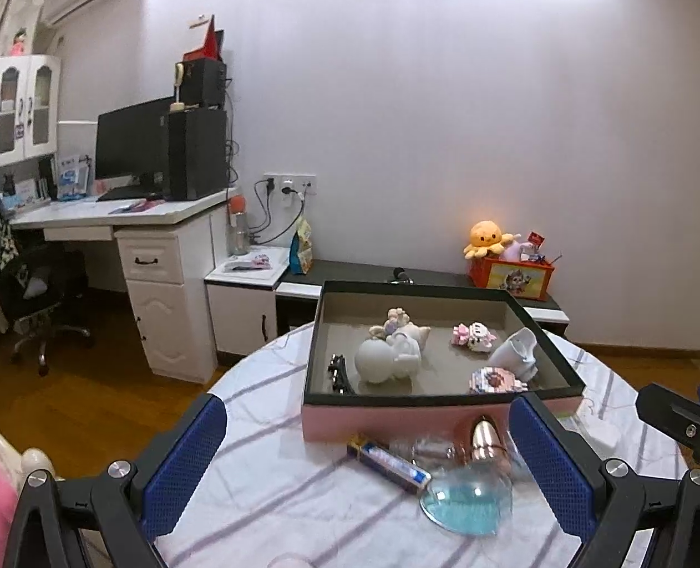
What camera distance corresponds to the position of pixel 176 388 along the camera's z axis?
128.8cm

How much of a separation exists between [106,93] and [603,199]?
2726mm

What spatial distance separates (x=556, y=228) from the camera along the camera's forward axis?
1397 millimetres

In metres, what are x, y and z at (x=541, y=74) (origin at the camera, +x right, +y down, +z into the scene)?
(0.837, -0.949, 1.134)

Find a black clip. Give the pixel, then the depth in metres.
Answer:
(338,373), 0.364 metres

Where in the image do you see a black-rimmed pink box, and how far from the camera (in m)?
(445, 401), 0.273 m

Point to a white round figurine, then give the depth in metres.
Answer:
(381, 362), 0.345 metres

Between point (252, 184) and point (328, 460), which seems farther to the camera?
point (252, 184)

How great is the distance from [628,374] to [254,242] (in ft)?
7.168

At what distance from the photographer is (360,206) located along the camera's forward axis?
1.487 metres

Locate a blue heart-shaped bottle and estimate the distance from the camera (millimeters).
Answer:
[465, 492], 227 millimeters

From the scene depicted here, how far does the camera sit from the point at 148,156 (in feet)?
4.343

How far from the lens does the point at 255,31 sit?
1.207 m

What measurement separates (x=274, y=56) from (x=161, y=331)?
127.5cm

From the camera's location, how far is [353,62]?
4.066ft

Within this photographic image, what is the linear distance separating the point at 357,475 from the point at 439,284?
4.032ft

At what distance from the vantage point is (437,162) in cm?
137.0

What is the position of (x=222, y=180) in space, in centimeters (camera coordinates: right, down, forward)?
(-56.8, -46.0, 140.0)

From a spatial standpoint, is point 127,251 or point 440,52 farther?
point 440,52

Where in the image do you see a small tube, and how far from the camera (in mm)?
(390, 465), 250 mm

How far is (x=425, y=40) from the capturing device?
1162mm
